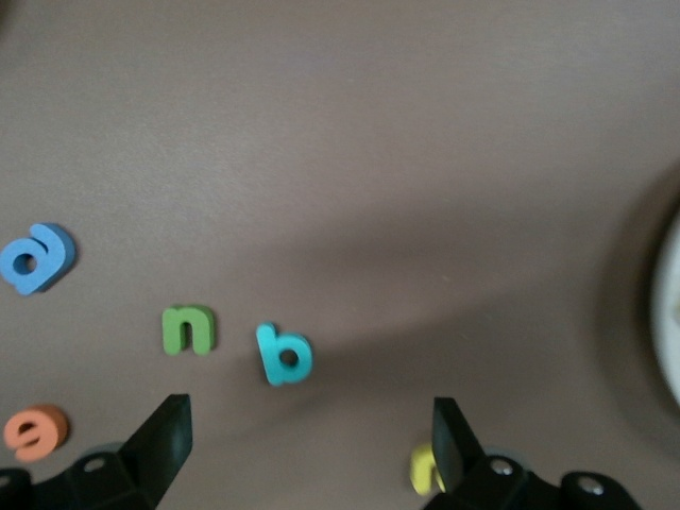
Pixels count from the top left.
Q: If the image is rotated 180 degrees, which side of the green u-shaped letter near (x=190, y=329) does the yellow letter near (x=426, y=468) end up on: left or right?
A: Left.
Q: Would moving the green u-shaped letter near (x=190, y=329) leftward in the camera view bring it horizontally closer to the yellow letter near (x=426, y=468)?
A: No.
